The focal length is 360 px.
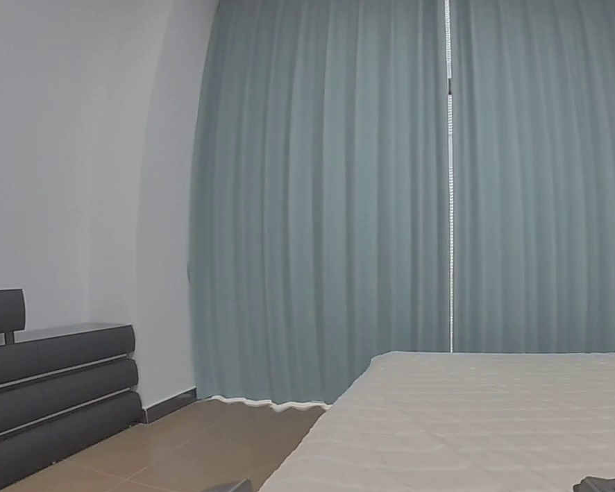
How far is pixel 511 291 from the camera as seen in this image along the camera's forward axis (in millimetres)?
1729

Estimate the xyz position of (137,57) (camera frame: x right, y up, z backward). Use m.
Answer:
(-1.112, 1.193, -2.201)

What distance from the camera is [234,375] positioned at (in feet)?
7.479

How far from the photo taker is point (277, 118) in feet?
7.653

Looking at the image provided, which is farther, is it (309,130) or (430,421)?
(309,130)

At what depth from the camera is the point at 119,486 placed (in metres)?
1.190

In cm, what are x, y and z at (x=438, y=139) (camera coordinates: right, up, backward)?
(71.3, 62.7, -195.9)

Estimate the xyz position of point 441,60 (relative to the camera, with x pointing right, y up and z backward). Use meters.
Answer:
(0.740, 1.151, -1.998)

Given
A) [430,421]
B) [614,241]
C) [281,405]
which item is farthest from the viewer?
[281,405]

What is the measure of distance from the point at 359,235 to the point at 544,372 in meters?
1.260

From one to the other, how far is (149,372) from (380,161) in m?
1.795

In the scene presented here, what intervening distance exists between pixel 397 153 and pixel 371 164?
6.47 inches

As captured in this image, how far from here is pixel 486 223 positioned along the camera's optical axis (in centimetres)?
181.9

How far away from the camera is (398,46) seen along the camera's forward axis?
2111 mm

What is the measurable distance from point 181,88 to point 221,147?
0.480 metres

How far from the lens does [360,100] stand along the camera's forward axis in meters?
2.152

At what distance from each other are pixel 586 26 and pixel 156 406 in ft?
11.627

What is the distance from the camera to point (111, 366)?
1815 millimetres

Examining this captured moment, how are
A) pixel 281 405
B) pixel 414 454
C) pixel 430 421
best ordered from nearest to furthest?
pixel 414 454, pixel 430 421, pixel 281 405

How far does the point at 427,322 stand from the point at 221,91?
2054mm

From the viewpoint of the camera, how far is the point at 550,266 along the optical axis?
1670 millimetres

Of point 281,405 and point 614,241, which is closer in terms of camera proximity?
point 614,241

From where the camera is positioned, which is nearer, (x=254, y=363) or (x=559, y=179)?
(x=559, y=179)
